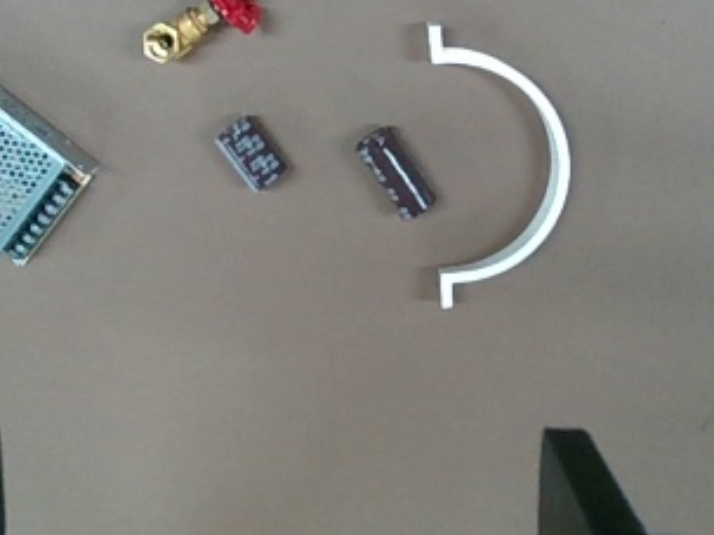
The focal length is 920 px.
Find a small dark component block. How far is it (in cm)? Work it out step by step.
Pixel: (380, 147)
Edges: (372, 133), (421, 214)
Span in pixels = √((421 − 372)² + (214 − 133)²) = 95 px
Actual span ≈ 6.5 cm
Depth = focal length × actual span ÷ span in pixels = 920 × 6.5 ÷ 95 = 62.9 cm
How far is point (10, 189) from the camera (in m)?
0.625
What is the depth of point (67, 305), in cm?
67.4
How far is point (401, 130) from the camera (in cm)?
64.4
